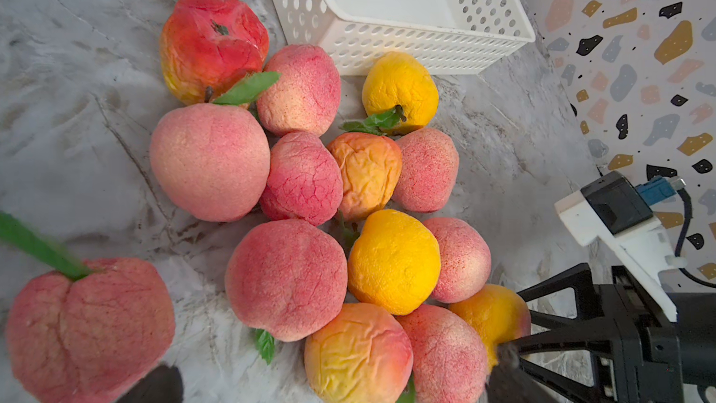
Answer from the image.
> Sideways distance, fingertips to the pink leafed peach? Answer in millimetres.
Roughly 103 millimeters to the left.
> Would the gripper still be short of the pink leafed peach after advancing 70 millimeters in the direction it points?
no
